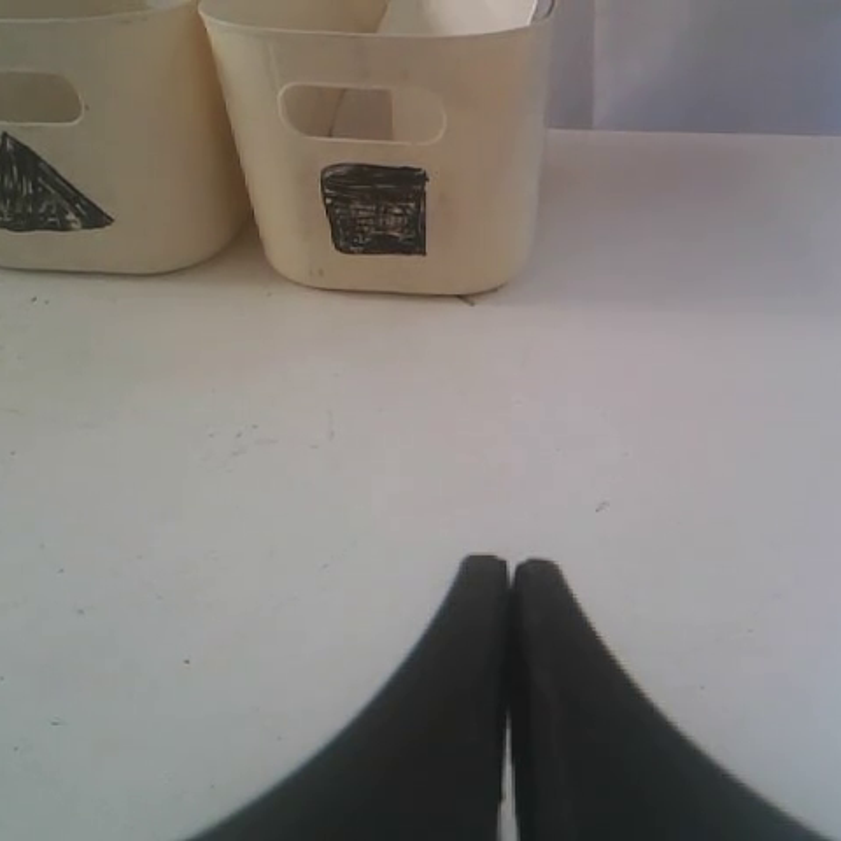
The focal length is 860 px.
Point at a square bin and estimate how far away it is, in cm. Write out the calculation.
Location: (381, 158)
Edges: (237, 148), (542, 148)
Apparent size = 542 - 237 = 305 px
True size: about 15.8 cm
Depth = focal length * true size / apparent size = 860 * 15.8 / 305 = 44.6 cm
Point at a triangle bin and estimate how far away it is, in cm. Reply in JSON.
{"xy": [74, 158], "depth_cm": 45.4}
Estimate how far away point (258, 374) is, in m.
0.429
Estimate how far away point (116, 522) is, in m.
0.347
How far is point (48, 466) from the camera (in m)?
0.376
